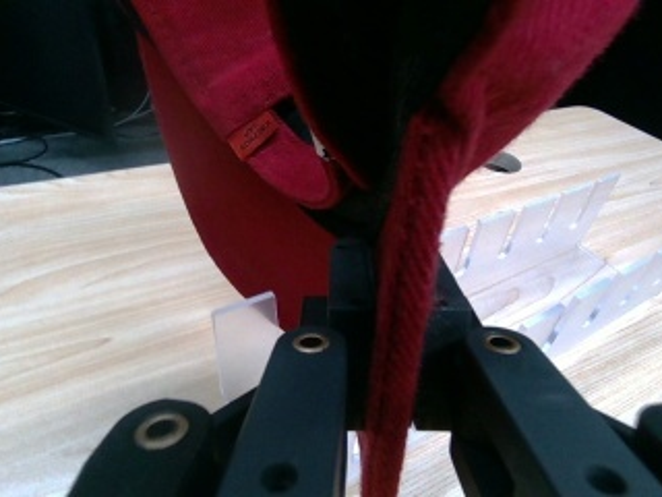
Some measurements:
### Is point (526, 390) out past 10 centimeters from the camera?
No

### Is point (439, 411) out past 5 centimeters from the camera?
Yes

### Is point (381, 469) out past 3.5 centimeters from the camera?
Yes

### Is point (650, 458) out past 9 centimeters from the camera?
No

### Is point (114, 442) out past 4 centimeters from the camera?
Yes

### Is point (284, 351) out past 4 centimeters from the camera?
Yes

